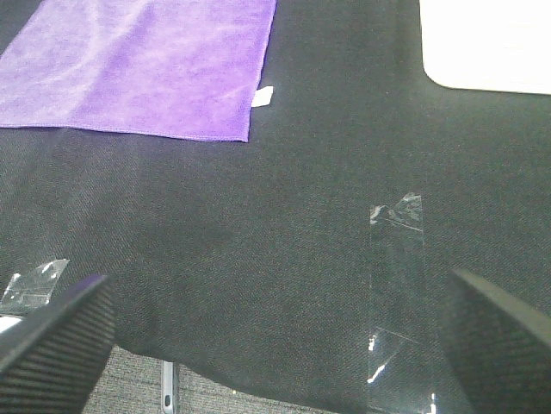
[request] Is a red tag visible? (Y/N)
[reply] N
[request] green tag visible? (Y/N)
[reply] N
